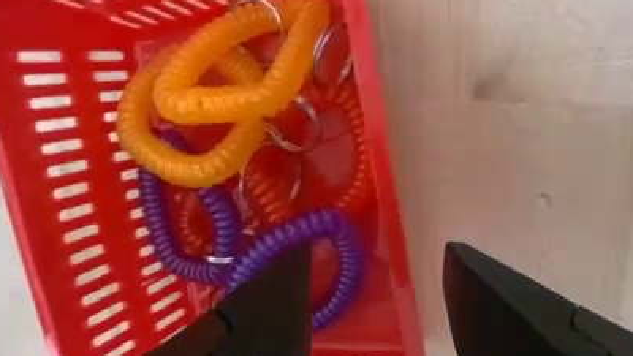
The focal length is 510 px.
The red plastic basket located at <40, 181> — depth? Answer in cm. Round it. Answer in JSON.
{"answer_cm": 15}
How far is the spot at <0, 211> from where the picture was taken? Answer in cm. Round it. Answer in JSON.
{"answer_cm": 23}
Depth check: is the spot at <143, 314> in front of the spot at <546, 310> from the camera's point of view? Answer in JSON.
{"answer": false}
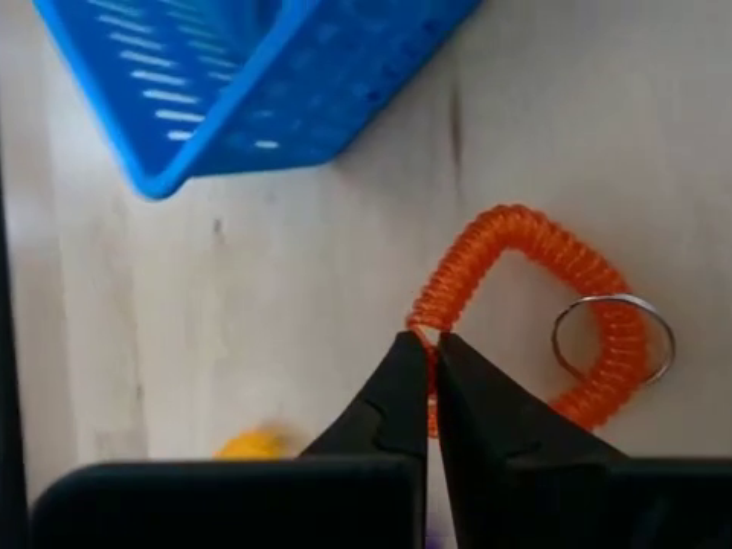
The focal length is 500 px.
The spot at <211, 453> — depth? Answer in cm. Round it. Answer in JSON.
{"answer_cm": 17}
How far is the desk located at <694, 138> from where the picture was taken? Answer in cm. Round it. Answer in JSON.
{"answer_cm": 10}
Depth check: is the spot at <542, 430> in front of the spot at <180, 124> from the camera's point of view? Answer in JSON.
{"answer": true}
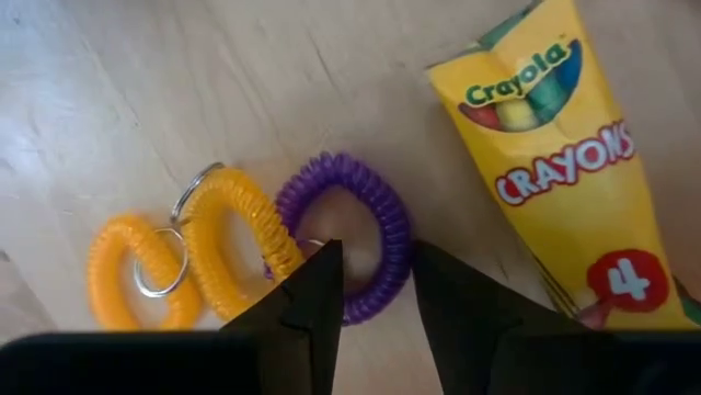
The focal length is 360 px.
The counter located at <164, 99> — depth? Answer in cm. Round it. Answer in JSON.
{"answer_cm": 12}
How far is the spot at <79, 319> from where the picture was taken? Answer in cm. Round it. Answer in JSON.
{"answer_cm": 15}
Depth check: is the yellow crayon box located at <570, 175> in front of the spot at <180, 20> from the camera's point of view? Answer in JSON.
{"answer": true}
